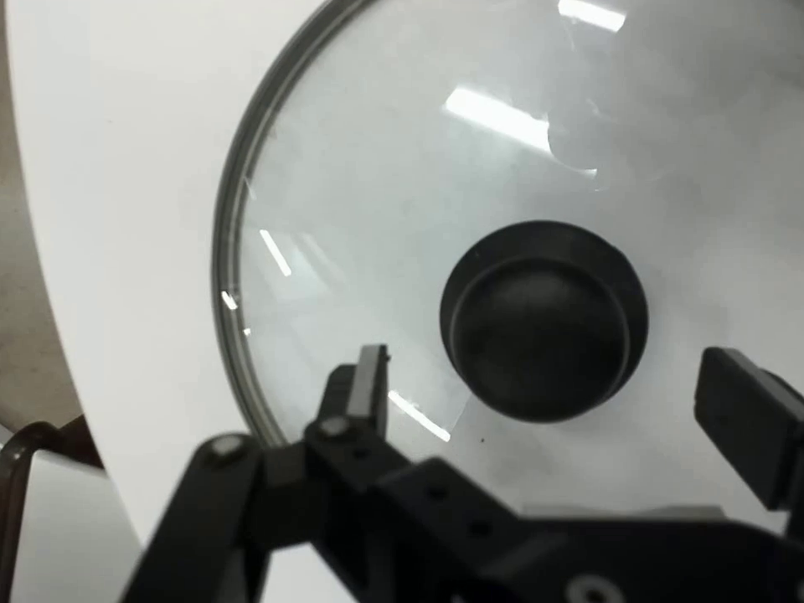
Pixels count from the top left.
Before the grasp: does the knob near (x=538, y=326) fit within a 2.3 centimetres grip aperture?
no
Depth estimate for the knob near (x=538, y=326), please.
163 millimetres
